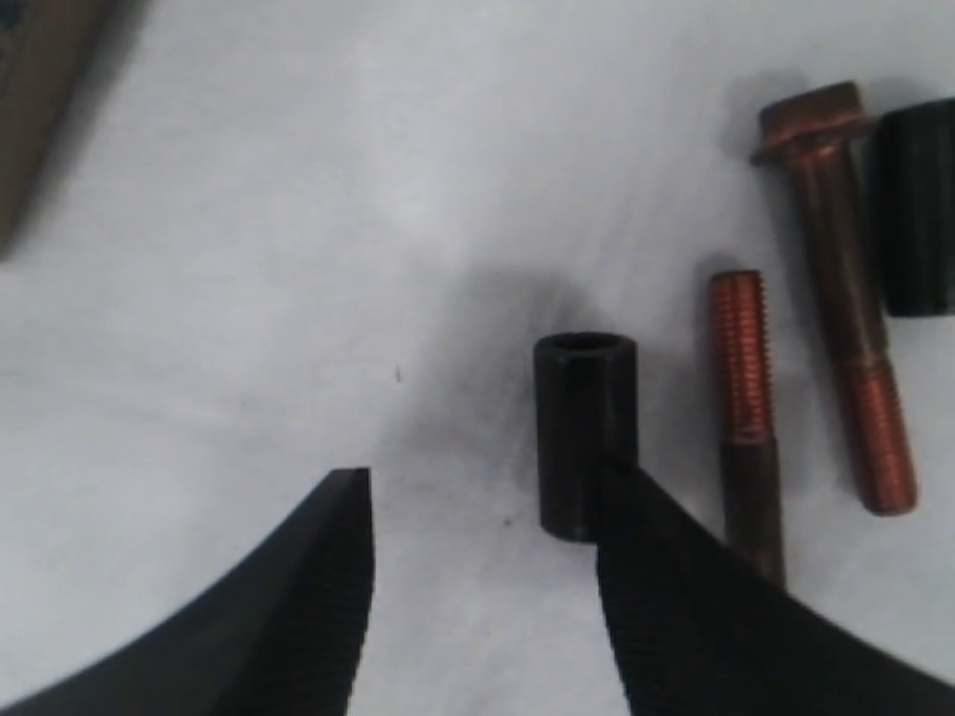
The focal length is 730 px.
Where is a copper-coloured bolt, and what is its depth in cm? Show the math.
Pixel: (811, 127)
Opposite edges: (806, 95), (852, 454)
Span in the image = sqrt((852 - 806)^2 + (454 - 95)^2) = 362 px
Real span: about 6.3 cm
Depth = focal length * real span / span in the image = 730 * 6.3 / 362 = 12.7 cm
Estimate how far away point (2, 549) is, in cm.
14.7
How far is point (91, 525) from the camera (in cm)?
14.6
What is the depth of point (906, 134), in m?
0.119
